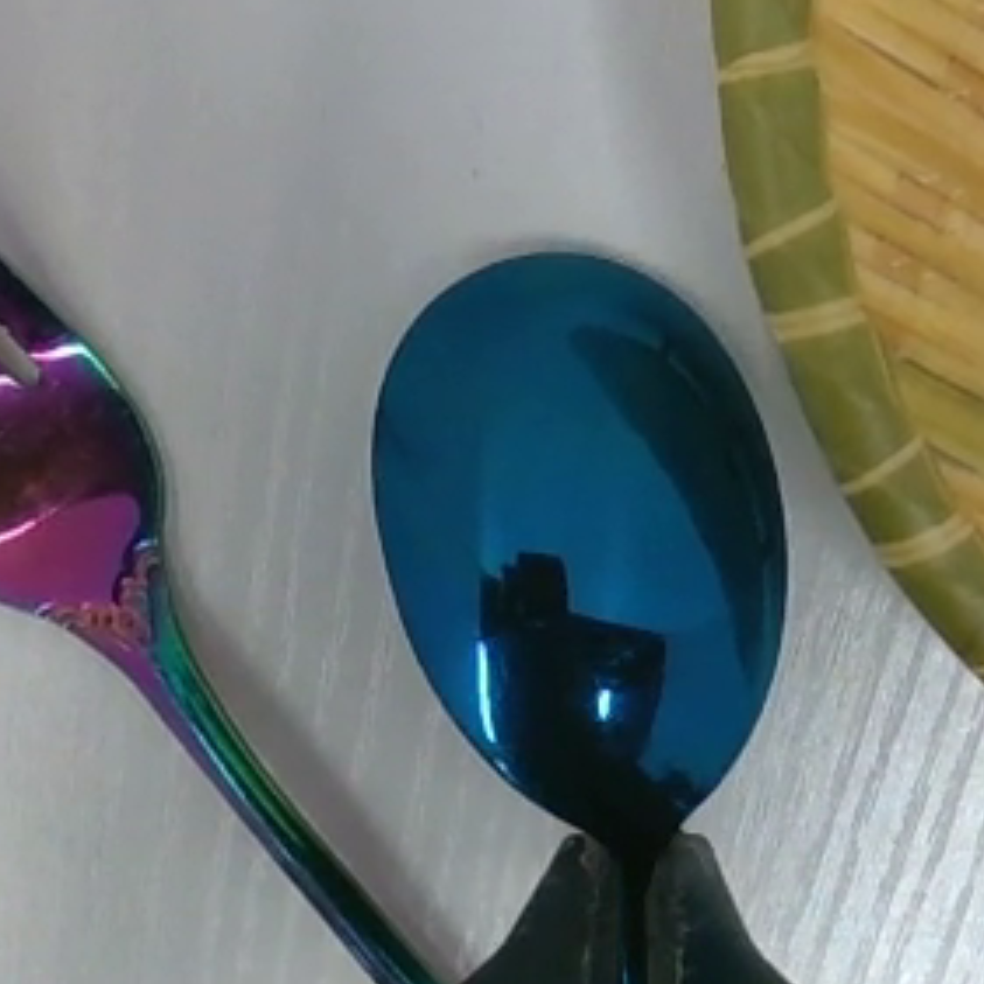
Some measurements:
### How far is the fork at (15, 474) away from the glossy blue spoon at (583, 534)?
I'd say 5.6 cm.

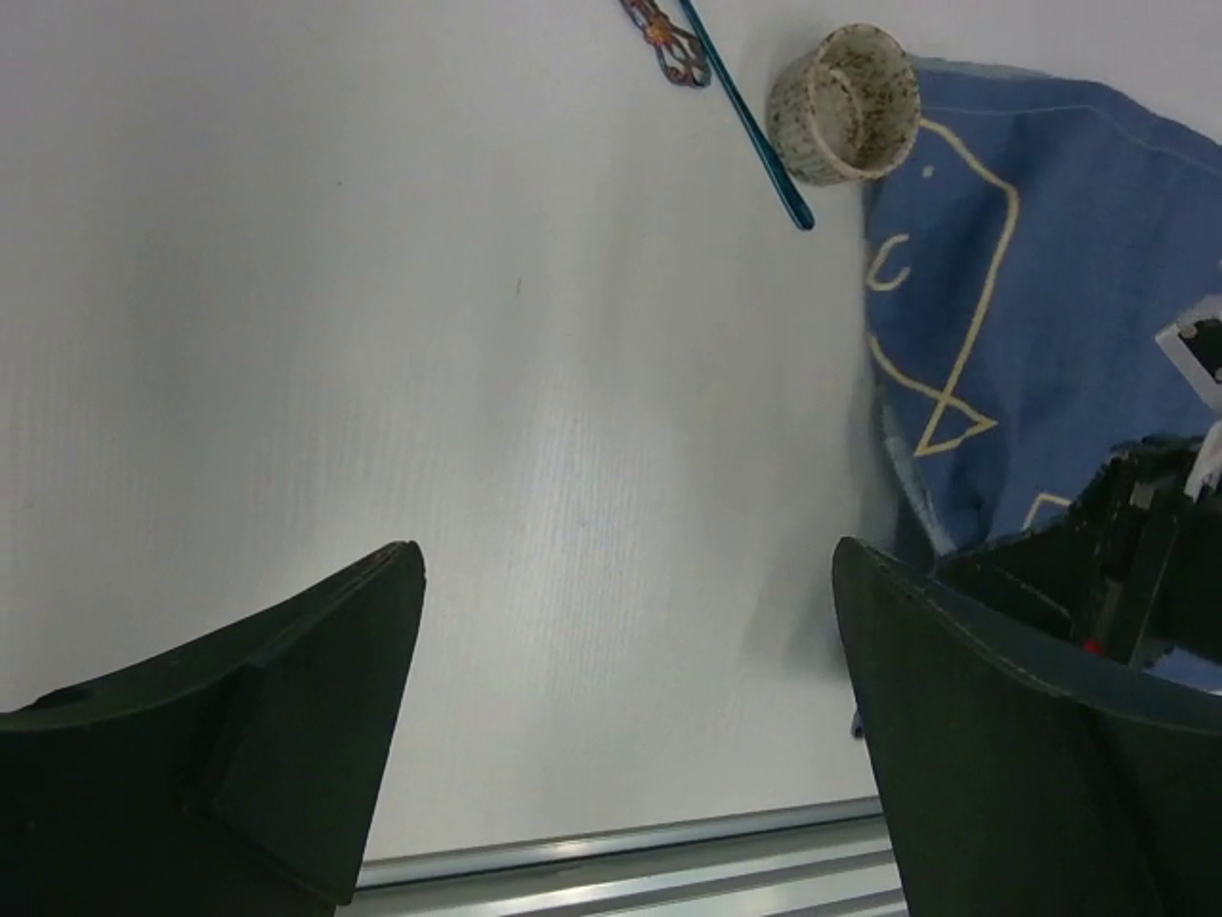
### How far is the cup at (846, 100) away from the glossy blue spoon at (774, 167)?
I'd say 5.7 cm.

